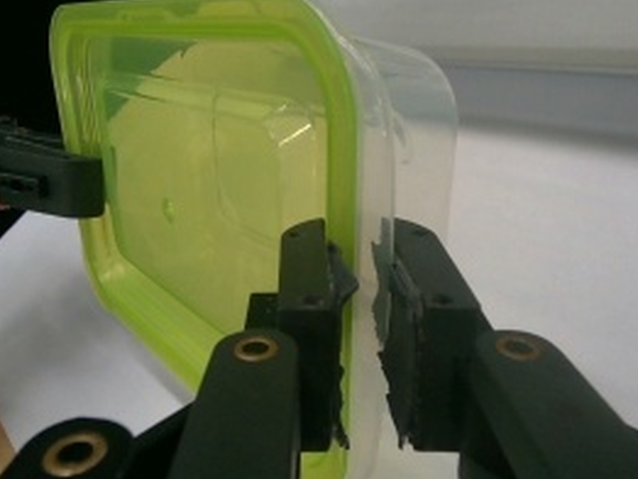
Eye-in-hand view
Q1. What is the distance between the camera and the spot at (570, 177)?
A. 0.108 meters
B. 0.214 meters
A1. B

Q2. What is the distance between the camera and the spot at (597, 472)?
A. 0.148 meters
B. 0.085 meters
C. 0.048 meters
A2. C

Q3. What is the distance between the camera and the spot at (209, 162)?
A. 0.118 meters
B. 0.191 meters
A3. B

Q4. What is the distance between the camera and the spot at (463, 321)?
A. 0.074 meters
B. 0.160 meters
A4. A

